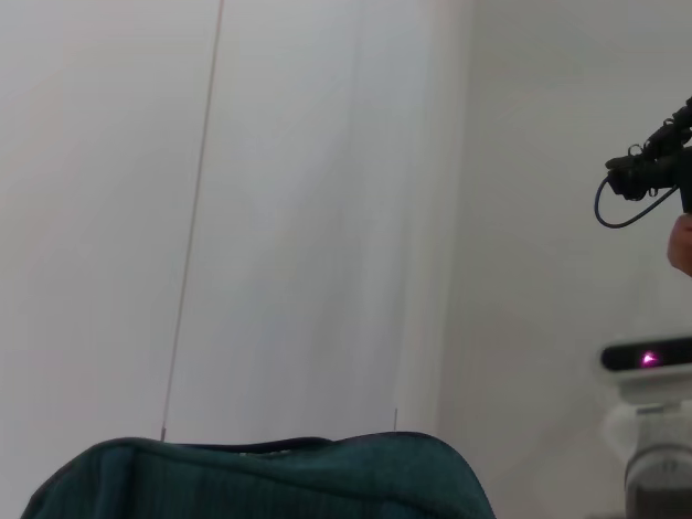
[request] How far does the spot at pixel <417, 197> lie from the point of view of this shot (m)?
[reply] 1.414 m
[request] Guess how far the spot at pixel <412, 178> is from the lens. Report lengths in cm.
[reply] 137.4 cm
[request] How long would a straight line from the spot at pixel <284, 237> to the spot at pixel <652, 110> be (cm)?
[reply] 111.9 cm
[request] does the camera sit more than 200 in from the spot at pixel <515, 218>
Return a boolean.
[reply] false
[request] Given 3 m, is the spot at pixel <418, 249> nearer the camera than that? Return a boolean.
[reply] true
